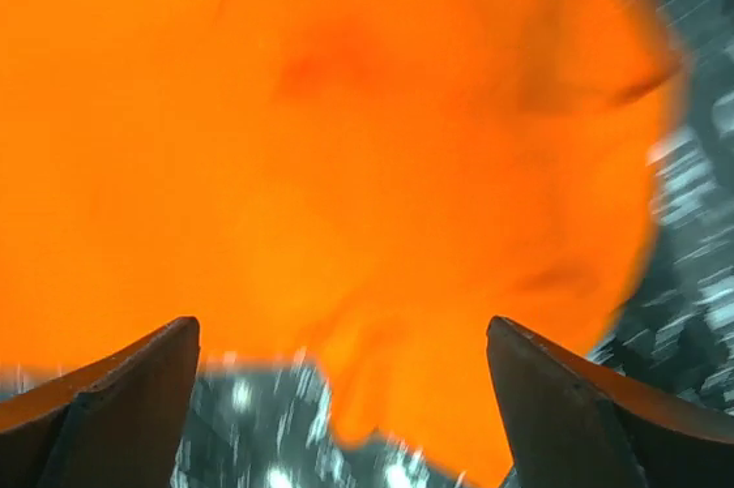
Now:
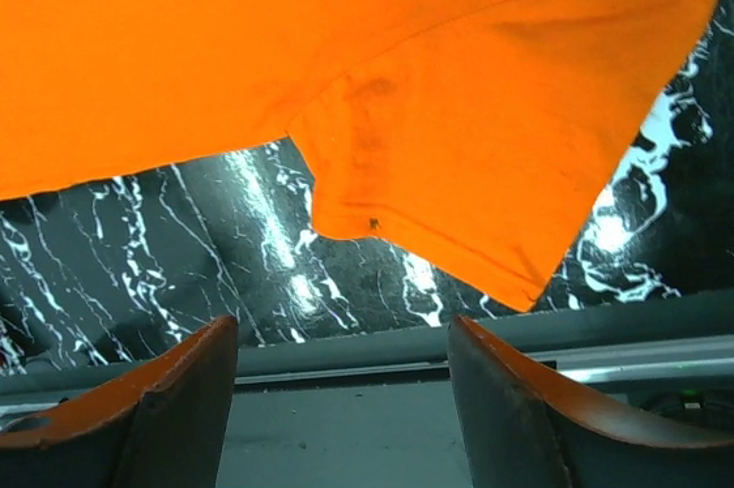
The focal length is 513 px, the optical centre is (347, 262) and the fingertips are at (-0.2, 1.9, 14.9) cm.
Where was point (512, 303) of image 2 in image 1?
[484, 479]
